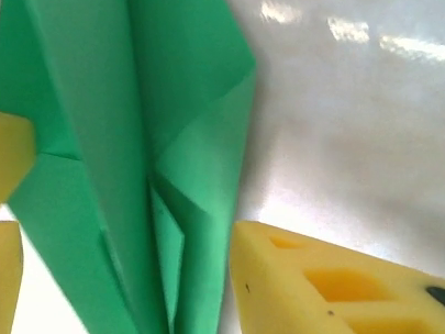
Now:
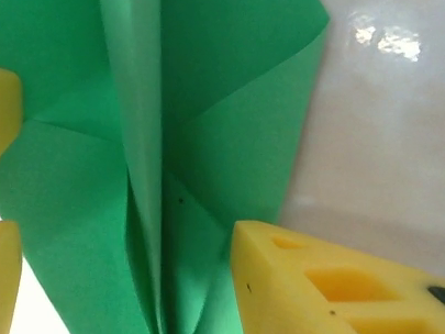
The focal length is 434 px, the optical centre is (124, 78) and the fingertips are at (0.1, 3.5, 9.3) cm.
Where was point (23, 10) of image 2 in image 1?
[33, 70]
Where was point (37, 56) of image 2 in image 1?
[44, 104]
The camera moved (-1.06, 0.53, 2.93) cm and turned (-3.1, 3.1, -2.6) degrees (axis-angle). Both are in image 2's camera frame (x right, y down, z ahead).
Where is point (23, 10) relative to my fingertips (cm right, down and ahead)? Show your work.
Match in image 1: (33, 70)
Lens distortion: small
Without the rotation = (33, 70) rotated by (3.1, -3.1, 2.6) degrees = (9, 41)
Shift in y = 41 - 10 = 31 px
Pixels from centre = 41 - 78 = -37 px
Depth = (focal length * move down - pixels from centre * move ahead) / shift = (434 * 0.53 - (-37) * 2.93) / 31 = (230.02 - (-108.41)) / 31 = 338.43 / 31 = 10.9 cm
Right of the camera = (x - centre x) * depth / focal length = (23 - 124) * 10.9 / 434 = -2.5 cm
Down from the camera = (y - centre y) * depth / focal length = (10 - 78) * 10.9 / 434 = -1.7 cm
Offset = (right, down, depth) - fingertips = (-2.5, -1.7, 10.9) - (0.1, 3.5, 9.3) = (-2.6, -5.2, 1.6) cm
Between the fingers? no
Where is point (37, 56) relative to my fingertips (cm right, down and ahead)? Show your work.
Match in image 1: (44, 104)
Lens distortion: small
Without the rotation = (44, 104) rotated by (3.1, -3.1, 2.6) degrees = (19, 76)
Shift in y = 76 - 56 = 20 px
Pixels from centre = 76 - 78 = -2 px
Depth = (focal length * move down - pixels from centre * move ahead) / shift = (434 * 0.53 - (-2) * 2.93) / 20 = (230.02 - (-5.86)) / 20 = 235.88 / 20 = 11.8 cm
Right of the camera = (x - centre x) * depth / focal length = (37 - 124) * 11.8 / 434 = -2.4 cm
Down from the camera = (y - centre y) * depth / focal length = (56 - 78) * 11.8 / 434 = -0.6 cm
Offset = (right, down, depth) - fingertips = (-2.4, -0.6, 11.8) - (0.1, 3.5, 9.3) = (-2.5, -4.1, 2.5) cm
Between the fingers? no
